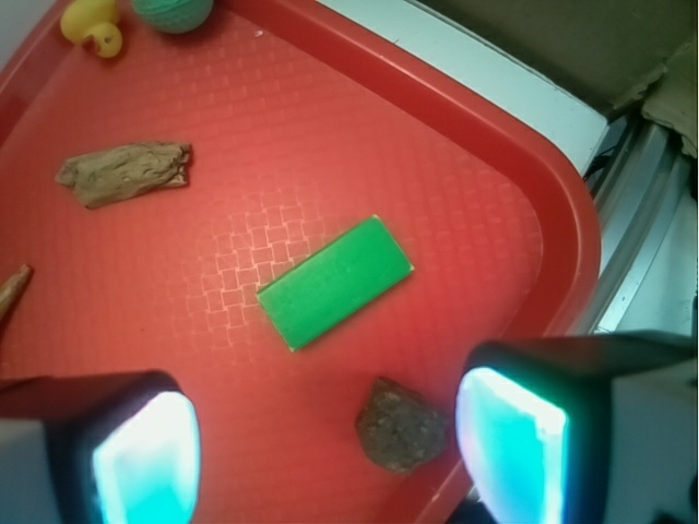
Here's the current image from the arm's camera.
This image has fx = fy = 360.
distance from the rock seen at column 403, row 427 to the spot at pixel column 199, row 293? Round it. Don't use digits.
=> Ten centimetres
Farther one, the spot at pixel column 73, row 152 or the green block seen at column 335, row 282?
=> The spot at pixel column 73, row 152
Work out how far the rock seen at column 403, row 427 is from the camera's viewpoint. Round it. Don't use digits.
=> Thirteen centimetres
